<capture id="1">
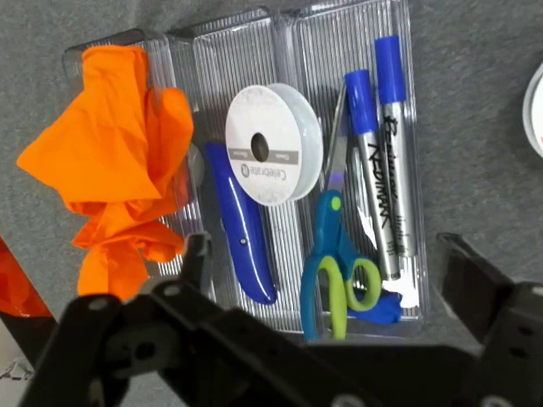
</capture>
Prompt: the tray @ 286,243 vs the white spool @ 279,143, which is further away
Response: tray

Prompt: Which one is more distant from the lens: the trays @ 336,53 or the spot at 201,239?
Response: trays @ 336,53

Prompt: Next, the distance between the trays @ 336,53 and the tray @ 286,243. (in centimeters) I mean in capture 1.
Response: 15.1

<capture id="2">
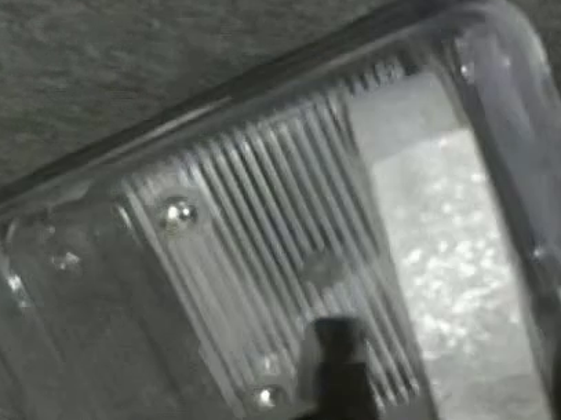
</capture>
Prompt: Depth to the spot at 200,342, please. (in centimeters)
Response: 17.7

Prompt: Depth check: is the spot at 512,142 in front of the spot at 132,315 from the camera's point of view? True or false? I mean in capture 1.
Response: False.

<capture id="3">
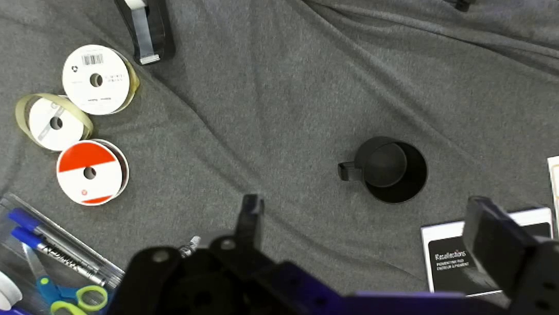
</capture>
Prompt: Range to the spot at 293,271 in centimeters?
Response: 9.5

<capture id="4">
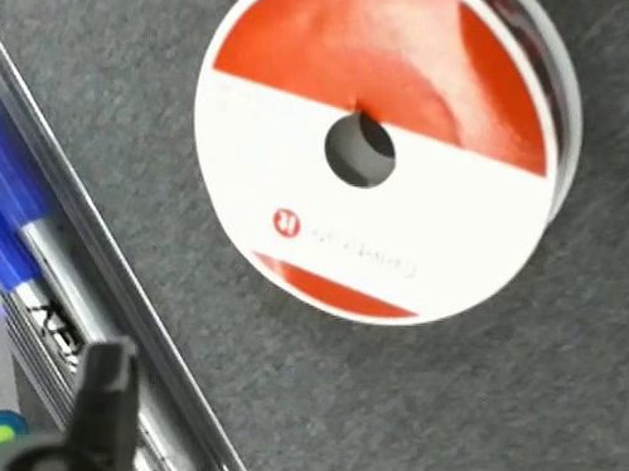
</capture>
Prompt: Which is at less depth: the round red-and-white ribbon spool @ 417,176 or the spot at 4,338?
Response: round red-and-white ribbon spool @ 417,176

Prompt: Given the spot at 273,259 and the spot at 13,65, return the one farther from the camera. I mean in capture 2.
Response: spot at 13,65

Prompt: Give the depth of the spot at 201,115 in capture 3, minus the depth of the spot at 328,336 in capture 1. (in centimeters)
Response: 27.3

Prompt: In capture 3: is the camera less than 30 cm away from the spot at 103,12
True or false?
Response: False.

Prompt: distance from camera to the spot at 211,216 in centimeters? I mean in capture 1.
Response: 33.8

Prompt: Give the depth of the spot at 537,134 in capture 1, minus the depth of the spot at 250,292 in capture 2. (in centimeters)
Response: 9.9

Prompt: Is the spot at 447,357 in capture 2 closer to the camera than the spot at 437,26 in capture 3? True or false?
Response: True.

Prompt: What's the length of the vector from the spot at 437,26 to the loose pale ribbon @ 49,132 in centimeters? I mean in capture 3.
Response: 58.9

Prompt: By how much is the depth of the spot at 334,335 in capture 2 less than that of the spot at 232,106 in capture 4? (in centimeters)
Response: 9.8

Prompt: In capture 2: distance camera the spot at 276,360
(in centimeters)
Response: 17.7

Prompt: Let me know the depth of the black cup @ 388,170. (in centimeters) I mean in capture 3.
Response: 56.0

